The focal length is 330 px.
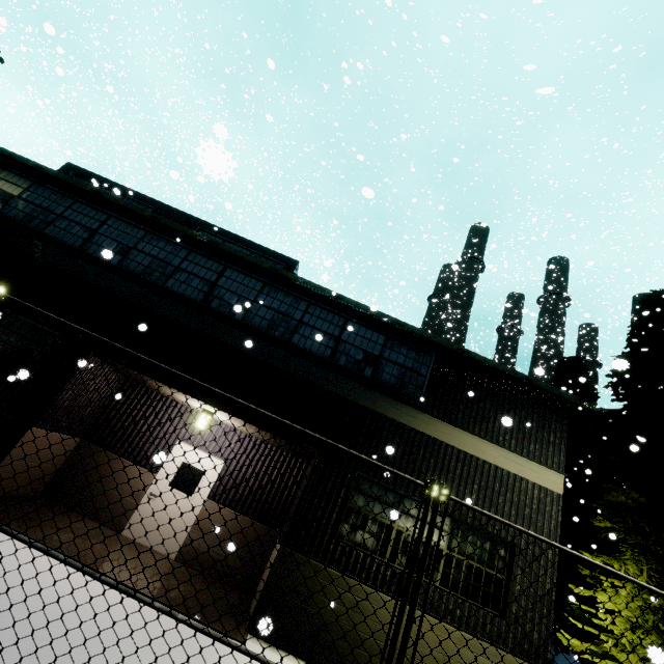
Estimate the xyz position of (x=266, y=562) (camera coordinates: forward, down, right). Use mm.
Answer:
(8477, 5894, -1682)

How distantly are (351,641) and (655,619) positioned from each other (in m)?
8.42

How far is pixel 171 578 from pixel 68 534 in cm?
232

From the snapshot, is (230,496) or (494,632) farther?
(230,496)

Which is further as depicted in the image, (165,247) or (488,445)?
(165,247)

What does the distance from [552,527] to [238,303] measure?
9718mm

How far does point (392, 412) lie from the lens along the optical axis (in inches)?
336

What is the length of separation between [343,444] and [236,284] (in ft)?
17.6

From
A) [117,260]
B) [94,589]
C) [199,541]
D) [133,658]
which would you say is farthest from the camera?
[117,260]

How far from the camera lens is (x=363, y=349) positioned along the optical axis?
368 inches

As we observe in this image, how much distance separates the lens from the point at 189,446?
9.40m

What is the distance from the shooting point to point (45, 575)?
5211mm

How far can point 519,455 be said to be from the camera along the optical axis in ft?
27.9

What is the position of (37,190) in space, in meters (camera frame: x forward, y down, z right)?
(10.04, -4.28, -8.89)

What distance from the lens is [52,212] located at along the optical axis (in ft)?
32.1

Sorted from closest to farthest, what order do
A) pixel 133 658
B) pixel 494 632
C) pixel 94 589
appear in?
pixel 133 658 → pixel 94 589 → pixel 494 632

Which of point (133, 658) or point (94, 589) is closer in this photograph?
point (133, 658)

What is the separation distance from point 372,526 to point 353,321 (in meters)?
5.19

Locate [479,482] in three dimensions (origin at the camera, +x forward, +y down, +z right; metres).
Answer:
(8.10, 3.68, 3.61)

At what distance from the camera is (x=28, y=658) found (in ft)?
11.7

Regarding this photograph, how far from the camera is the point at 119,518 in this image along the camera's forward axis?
8445 millimetres

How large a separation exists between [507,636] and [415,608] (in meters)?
6.62

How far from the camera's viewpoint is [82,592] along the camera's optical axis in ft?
17.1
